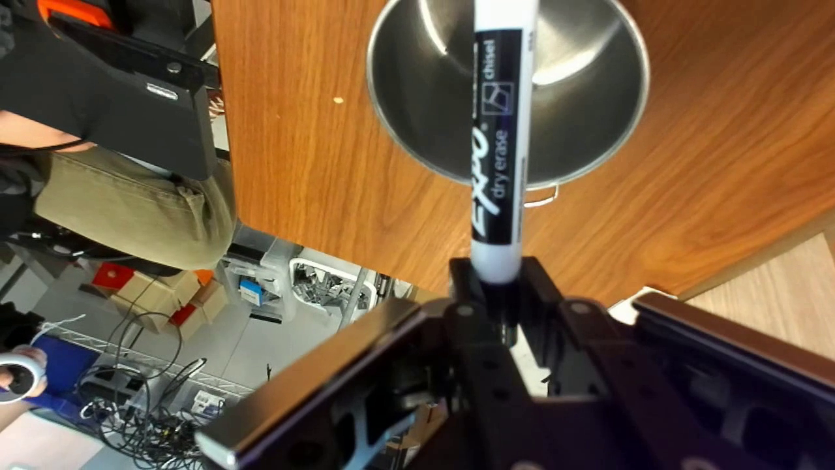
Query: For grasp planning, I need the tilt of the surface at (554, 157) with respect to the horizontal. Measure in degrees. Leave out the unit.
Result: 87
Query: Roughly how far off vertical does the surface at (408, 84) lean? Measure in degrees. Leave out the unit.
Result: 1
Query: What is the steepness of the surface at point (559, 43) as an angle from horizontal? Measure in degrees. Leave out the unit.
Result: 8
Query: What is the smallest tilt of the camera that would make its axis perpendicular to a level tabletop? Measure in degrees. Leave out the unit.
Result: 57
